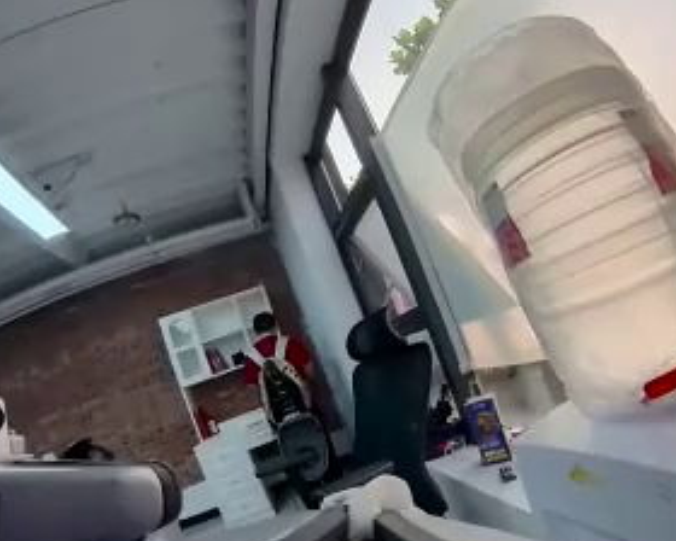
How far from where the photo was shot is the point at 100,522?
89mm

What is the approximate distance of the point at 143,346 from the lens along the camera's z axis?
9.642 ft

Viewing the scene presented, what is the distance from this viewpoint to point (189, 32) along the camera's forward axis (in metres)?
1.715

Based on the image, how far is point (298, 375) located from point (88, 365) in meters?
1.950

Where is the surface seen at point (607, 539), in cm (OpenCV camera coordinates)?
(31.5, 30.4, 28.8)

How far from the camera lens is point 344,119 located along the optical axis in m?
1.928

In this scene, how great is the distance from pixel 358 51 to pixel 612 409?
1.930 metres

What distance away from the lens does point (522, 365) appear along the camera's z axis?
1.340 metres

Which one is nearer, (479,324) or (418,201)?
(479,324)

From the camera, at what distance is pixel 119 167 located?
237.9 centimetres

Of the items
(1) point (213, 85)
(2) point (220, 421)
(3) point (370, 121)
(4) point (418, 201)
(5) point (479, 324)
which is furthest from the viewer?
(2) point (220, 421)

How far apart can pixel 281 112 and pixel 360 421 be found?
185.6 cm

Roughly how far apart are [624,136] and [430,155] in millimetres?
1219

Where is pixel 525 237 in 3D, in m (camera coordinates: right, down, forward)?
(0.205, -0.041, 0.376)

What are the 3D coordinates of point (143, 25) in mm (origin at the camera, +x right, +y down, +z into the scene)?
(-934, -1205, 1546)

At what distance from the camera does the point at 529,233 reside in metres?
0.367

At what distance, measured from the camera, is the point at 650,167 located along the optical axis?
11.29 inches

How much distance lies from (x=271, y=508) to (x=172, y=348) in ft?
5.021

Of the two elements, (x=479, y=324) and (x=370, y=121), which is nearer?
(x=479, y=324)

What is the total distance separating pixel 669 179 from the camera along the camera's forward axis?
0.927 ft

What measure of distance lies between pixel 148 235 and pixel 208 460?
201.2 cm

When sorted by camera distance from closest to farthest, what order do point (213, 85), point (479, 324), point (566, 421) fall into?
point (566, 421), point (479, 324), point (213, 85)

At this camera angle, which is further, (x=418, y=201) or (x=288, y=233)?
(x=288, y=233)
